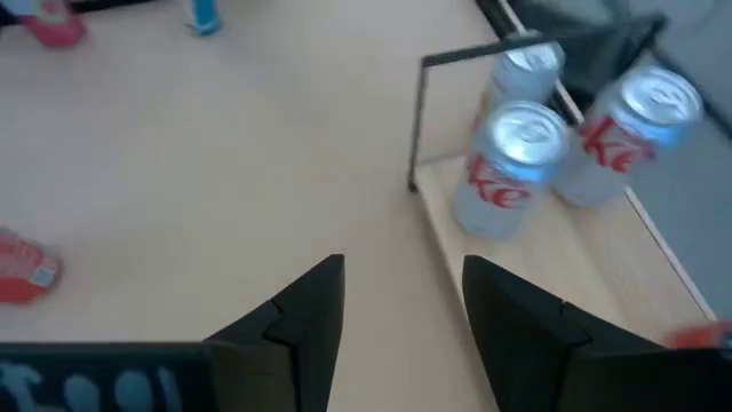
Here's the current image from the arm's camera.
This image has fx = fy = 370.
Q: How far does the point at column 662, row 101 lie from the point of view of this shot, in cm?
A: 25.7 cm
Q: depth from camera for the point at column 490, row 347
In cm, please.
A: 8.7 cm
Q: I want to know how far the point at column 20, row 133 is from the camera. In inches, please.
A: 18.7 in
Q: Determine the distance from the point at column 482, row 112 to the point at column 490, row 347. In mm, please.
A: 376 mm
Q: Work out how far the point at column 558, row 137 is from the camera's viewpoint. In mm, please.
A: 252 mm
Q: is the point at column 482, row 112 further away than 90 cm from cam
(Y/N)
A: N
